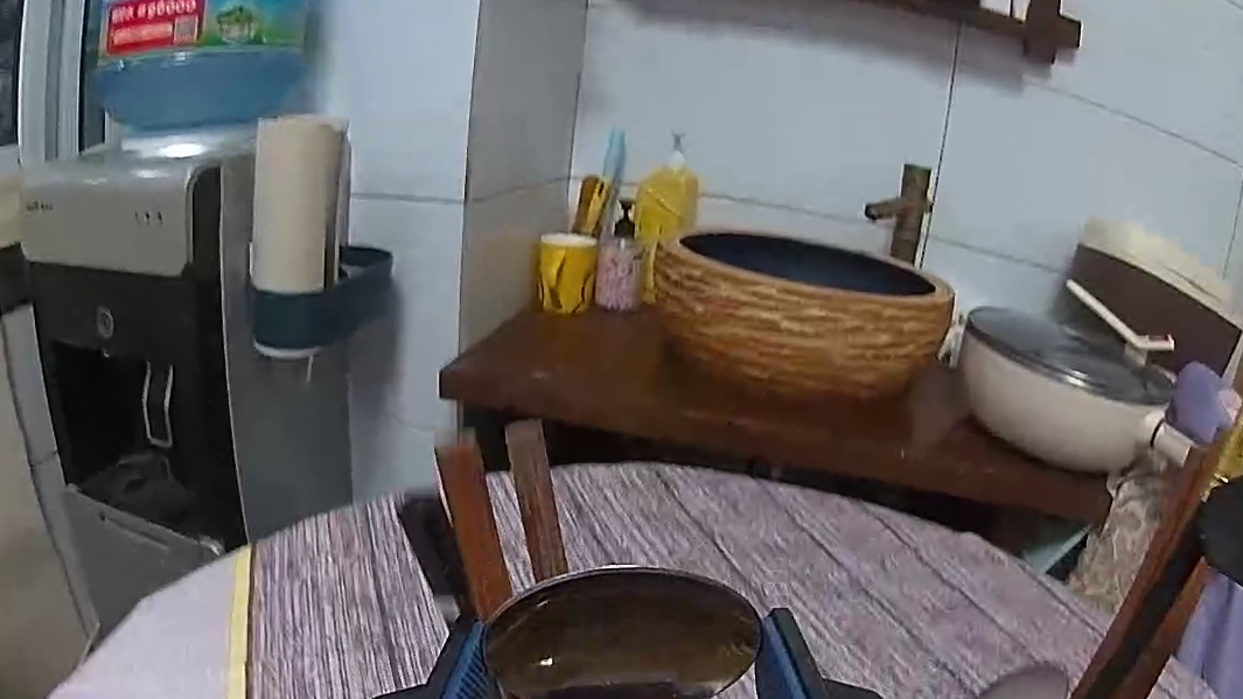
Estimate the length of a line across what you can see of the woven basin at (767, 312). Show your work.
Physical size ≈ 33.7 cm
Edges: (656, 289), (939, 345)
Apparent size = √((939 - 656)² + (345 - 289)²) = 288 px
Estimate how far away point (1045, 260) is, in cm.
100.4
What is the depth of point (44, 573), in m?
0.723
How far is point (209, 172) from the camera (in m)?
0.545
